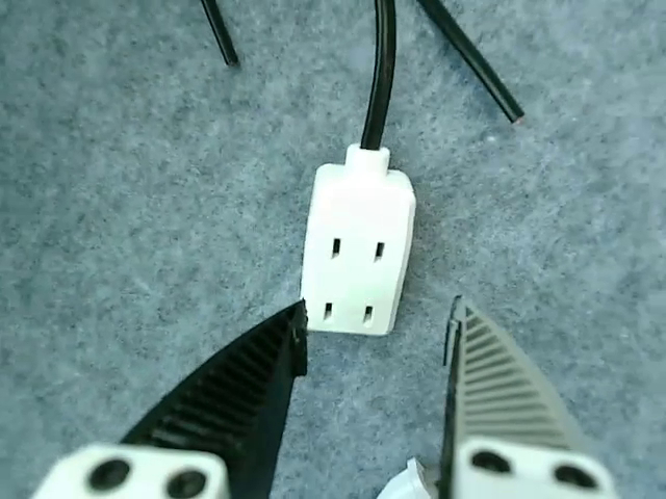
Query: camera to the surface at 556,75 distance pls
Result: 5.5 in
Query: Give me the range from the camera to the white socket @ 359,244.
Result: 5.1 in
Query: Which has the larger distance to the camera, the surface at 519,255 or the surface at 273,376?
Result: the surface at 519,255
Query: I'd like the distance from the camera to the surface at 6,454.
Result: 7.6 in
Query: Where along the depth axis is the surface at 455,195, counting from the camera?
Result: 5.9 in
